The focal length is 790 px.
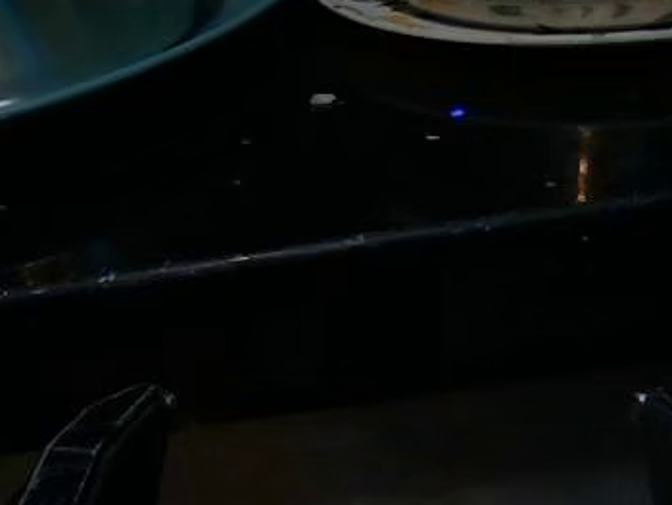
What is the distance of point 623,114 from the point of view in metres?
0.209

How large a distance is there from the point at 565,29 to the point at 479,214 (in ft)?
0.240

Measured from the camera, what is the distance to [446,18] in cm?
24.1

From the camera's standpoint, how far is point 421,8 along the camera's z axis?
24.8 cm

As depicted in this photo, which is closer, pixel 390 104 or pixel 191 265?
pixel 191 265

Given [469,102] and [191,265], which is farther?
[469,102]

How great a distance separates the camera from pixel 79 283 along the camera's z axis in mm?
182

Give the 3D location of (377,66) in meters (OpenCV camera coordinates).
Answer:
(0.013, -0.059, 0.254)

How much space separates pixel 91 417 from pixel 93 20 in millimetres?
176

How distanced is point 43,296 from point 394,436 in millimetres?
99

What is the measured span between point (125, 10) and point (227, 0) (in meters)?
0.052

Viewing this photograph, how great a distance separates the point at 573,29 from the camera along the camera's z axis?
0.722 ft

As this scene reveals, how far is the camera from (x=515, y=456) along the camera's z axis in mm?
220

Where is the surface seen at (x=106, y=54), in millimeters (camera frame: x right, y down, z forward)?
(-69, -59, 243)

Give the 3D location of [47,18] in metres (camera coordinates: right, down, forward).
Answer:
(-0.082, -0.066, 0.229)

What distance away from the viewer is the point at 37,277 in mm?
185

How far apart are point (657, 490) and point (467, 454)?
12.5 cm

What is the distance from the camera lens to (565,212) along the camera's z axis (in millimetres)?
176

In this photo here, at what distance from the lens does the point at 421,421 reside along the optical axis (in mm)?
212

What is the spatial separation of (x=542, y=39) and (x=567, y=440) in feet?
0.362
